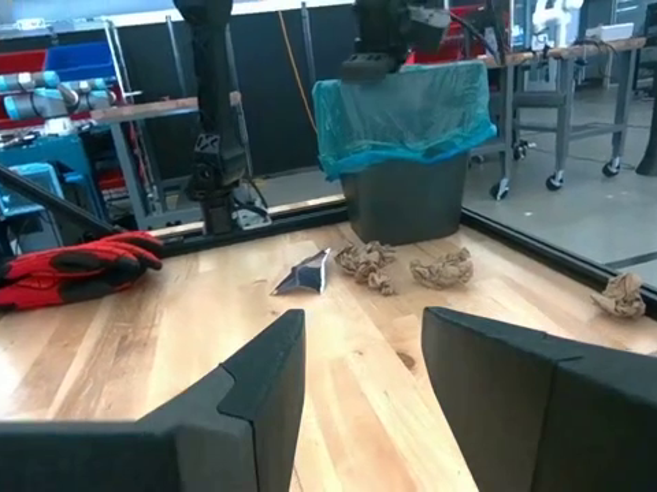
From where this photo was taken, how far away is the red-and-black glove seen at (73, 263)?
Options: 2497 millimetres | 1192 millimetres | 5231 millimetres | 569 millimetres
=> 569 millimetres
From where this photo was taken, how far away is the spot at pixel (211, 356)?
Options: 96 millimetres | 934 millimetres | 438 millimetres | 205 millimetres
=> 438 millimetres
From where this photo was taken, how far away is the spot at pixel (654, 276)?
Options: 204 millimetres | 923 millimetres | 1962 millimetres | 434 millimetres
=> 1962 millimetres
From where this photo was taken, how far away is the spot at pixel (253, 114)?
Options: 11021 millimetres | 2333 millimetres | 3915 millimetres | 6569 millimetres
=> 3915 millimetres
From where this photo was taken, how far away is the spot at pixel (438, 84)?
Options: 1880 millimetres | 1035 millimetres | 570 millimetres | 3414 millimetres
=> 570 millimetres
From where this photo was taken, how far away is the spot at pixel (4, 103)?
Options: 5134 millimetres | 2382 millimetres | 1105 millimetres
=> 2382 millimetres
